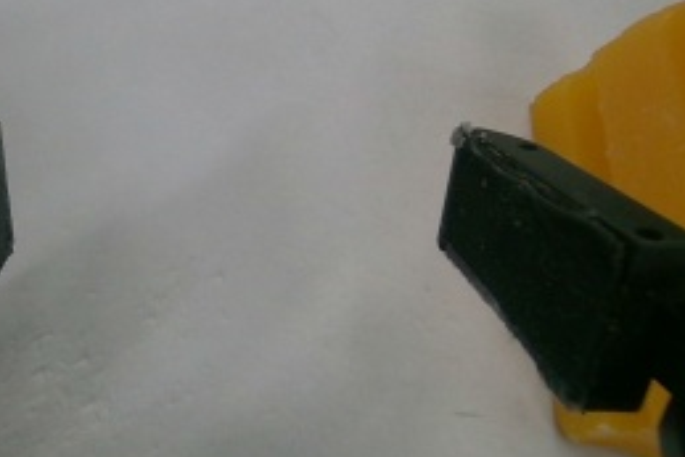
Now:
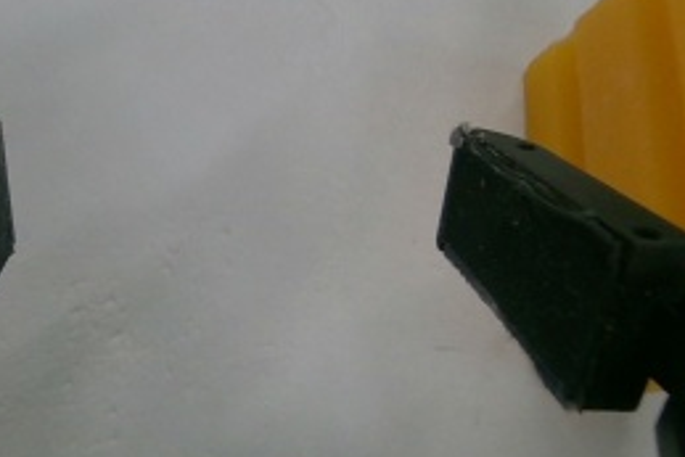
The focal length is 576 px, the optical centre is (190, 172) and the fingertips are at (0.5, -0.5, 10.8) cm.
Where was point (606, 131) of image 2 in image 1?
[640, 174]
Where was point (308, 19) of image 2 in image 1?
[305, 32]
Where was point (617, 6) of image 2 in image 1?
[646, 39]
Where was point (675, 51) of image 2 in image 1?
out of view
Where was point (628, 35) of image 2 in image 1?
[662, 71]
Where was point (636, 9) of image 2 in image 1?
[670, 43]
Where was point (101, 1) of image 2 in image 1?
out of view
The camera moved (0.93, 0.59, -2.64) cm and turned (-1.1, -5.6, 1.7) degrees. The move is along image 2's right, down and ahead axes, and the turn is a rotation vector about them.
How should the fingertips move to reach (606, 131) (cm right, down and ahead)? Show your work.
Match in image 1: (640, 174)
Lens distortion: small
Without the rotation = (640, 174) rotated by (1.1, 5.6, -1.7) degrees = (738, 147)
Parallax in x = 738 - 606 = 132 px
Pixels from centre = 738 - 190 = 548 px
Depth = (focal length * move right - pixels from centre * move ahead) / parallax = (576 * 0.93 - 548 * (-2.64)) / 132 = (535.68 - (-1446.72)) / 132 = 1982.4 / 132 = 15.0 cm
Right of the camera = (x - centre x) * depth / focal length = (606 - 190) * 15.0 / 576 = 10.8 cm
Down from the camera = (y - centre y) * depth / focal length = (131 - 172) * 15.0 / 576 = -1.1 cm
From the fingertips = (right, down, depth) - fingertips = (10.8, -1.1, 15.0) - (0.5, -0.5, 10.8) = (10.3, -0.6, 4.2) cm
Between the fingers? no
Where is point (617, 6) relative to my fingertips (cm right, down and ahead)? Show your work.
Match in image 1: (646, 39)
Lens distortion: small
Without the rotation = (646, 39) rotated by (1.1, 5.6, -1.7) degrees = (743, -1)
Parallax in x = 743 - 617 = 126 px
Pixels from centre = 743 - 190 = 553 px
Depth = (focal length * move right - pixels from centre * move ahead) / parallax = (576 * 0.93 - 553 * (-2.64)) / 126 = (535.68 - (-1459.92)) / 126 = 1995.6 / 126 = 15.8 cm
Right of the camera = (x - centre x) * depth / focal length = (617 - 190) * 15.8 / 576 = 11.7 cm
Down from the camera = (y - centre y) * depth / focal length = (6 - 172) * 15.8 / 576 = -4.6 cm
From the fingertips = (right, down, depth) - fingertips = (11.7, -4.6, 15.8) - (0.5, -0.5, 10.8) = (11.2, -4.1, 5.0) cm
Between the fingers? no
